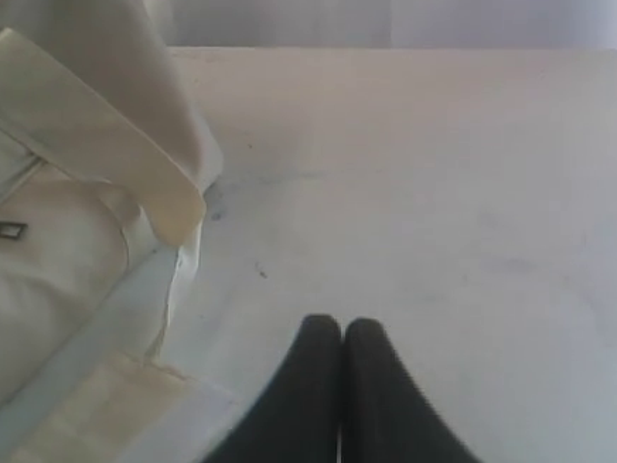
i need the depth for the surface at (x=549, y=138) Depth: 0.548 m.
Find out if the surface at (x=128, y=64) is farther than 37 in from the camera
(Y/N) N
